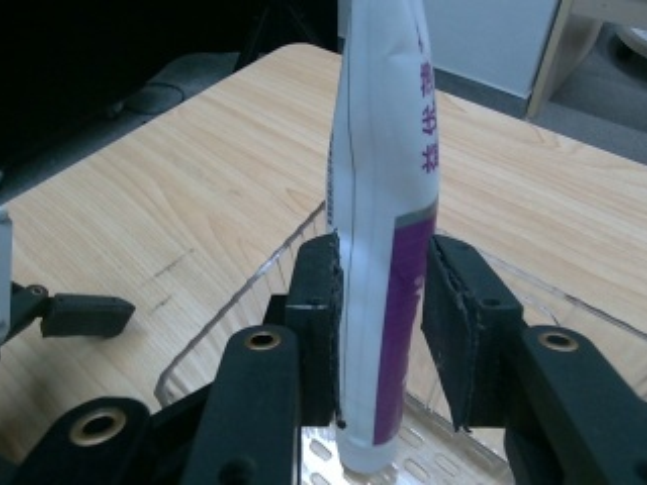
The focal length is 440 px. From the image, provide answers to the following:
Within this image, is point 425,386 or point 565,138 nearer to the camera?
point 425,386

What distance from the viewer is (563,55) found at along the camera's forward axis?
4.160 feet

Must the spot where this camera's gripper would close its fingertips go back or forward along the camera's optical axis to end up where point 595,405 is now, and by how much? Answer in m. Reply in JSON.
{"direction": "back", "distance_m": 0.059}

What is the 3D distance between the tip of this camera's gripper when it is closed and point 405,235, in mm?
12

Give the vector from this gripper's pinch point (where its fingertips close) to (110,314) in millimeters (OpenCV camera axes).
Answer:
(-129, 32, 131)

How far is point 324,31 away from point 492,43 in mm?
533

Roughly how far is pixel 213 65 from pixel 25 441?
1.696 metres

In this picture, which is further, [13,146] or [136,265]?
[13,146]

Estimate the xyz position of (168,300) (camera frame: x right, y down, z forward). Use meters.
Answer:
(-0.094, 0.035, 0.273)

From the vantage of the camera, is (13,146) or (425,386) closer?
(425,386)

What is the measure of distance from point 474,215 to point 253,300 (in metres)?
0.215

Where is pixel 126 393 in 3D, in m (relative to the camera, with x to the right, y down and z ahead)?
(-0.105, 0.081, 0.240)

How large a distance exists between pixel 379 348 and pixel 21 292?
0.179 metres

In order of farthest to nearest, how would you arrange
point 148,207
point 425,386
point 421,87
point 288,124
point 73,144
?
point 73,144 > point 288,124 > point 148,207 > point 425,386 > point 421,87

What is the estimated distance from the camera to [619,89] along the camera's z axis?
1.409 metres

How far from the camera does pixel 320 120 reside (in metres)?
0.382

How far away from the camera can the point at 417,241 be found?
10.7 centimetres

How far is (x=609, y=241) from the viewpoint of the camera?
0.276 metres

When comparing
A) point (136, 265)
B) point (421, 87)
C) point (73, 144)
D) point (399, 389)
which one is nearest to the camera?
point (421, 87)

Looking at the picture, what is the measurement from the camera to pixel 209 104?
1.352ft

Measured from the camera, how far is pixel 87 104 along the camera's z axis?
1431 millimetres

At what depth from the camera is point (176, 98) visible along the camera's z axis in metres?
1.608

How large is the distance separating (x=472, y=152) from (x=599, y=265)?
12.9 centimetres

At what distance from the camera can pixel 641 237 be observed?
277mm

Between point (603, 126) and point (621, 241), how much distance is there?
4.143 feet

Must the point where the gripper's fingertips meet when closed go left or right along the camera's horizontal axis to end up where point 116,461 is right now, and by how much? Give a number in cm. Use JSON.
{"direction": "left", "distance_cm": 3.8}

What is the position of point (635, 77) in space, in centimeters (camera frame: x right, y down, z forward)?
(107.6, -56.8, 144.9)
